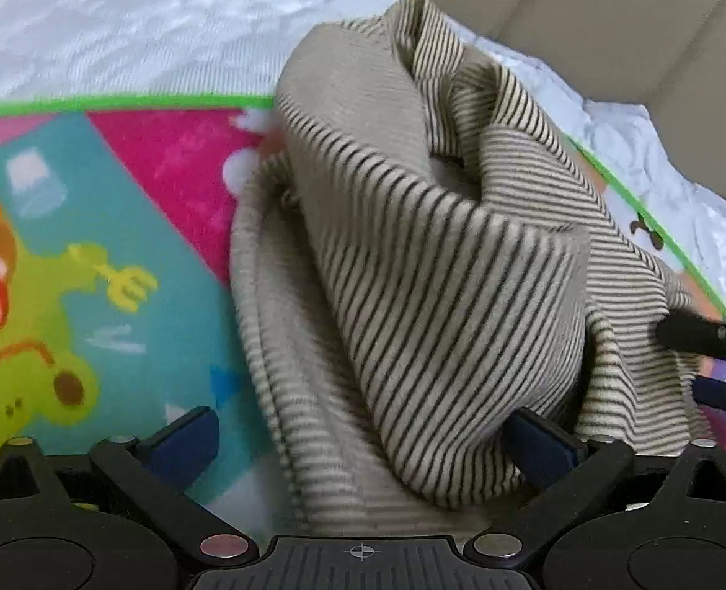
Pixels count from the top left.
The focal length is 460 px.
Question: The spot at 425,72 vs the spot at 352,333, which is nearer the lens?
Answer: I'd say the spot at 352,333.

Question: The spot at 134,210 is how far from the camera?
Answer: Estimated at 18.2 cm.

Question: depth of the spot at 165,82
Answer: It's roughly 23.6 cm from the lens.

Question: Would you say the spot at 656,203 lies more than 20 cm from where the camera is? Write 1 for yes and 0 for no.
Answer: 1

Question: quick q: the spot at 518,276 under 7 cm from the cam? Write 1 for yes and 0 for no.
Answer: 0

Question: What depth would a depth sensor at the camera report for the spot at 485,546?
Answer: 6.0 cm.

